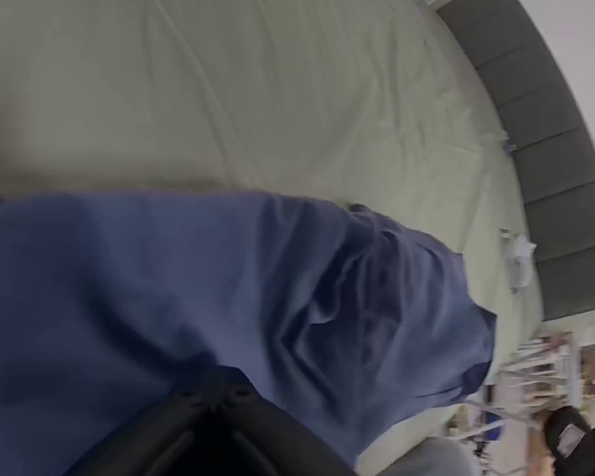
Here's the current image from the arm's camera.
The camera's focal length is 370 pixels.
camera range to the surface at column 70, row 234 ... 11.1 centimeters
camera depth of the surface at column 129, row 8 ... 17.0 centimeters
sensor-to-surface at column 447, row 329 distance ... 25.9 centimeters
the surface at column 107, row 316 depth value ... 12.0 centimeters
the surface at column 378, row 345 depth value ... 20.9 centimeters
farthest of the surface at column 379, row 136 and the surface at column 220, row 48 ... the surface at column 379, row 136
